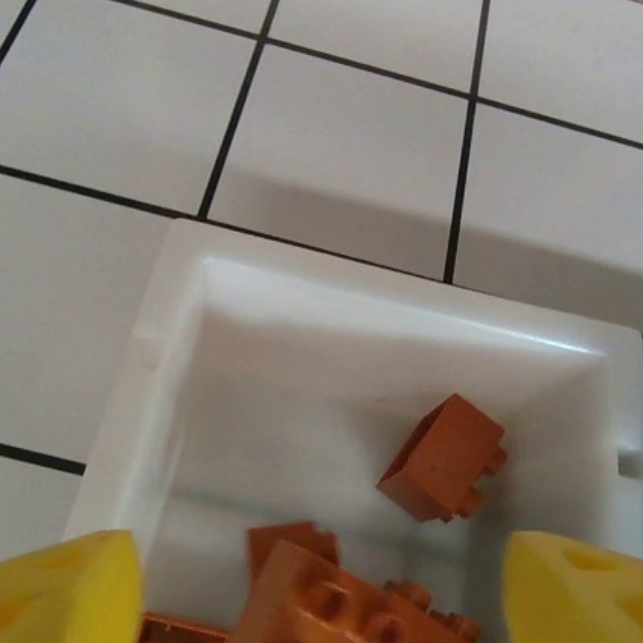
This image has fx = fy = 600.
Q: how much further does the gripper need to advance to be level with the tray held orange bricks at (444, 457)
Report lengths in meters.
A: About 0.076 meters
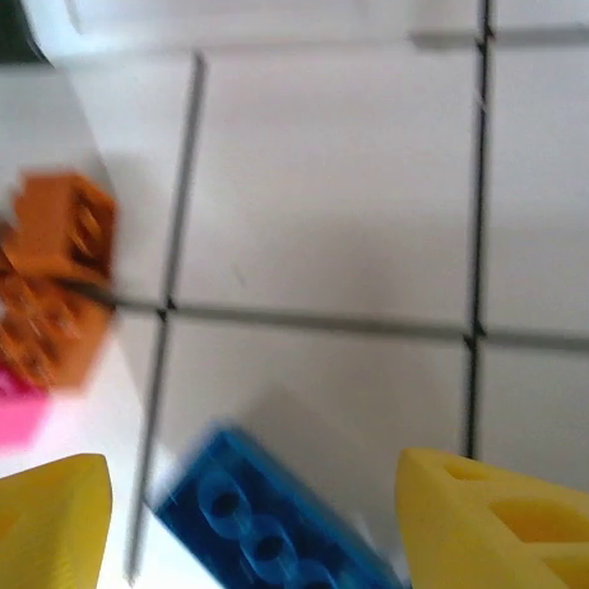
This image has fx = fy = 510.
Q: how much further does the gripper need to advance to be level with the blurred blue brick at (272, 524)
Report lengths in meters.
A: About 0.025 meters
